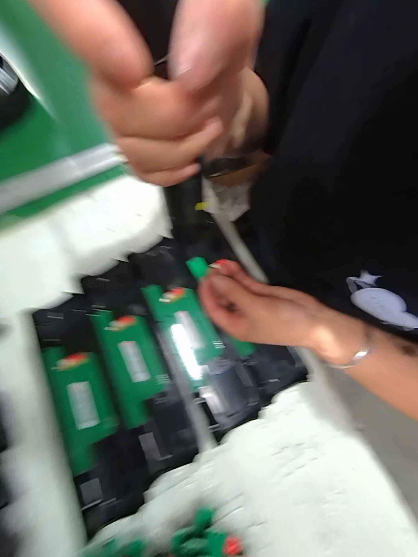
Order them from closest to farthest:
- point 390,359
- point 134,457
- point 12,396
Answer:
point 390,359 → point 134,457 → point 12,396

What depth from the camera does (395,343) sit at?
20.2cm

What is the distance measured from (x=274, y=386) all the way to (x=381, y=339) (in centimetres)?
12.2

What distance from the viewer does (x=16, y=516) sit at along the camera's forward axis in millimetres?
211

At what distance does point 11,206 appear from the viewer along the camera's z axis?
1.017ft

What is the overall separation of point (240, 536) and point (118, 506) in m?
0.13

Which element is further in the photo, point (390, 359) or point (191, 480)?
point (191, 480)

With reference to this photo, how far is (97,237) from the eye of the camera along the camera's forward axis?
29.0 centimetres

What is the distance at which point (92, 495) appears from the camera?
8.20 inches

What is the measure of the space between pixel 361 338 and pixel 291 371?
3.30 inches

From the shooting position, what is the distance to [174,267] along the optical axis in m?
0.28

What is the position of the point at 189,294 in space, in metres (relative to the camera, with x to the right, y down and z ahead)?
(-0.025, 0.021, 0.258)

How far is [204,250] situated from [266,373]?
0.590 feet

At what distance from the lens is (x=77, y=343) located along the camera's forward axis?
248 mm

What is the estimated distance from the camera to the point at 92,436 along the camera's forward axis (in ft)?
0.72

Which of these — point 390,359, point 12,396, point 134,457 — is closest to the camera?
point 390,359

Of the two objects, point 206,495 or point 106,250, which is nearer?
point 206,495

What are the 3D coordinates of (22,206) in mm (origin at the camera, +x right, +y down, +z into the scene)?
(-294, -113, 313)

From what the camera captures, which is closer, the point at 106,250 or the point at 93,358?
the point at 93,358

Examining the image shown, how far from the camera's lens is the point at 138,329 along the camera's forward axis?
0.826 ft

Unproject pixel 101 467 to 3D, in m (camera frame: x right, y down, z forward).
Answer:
(-0.115, 0.202, 0.212)

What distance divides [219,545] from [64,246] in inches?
14.88
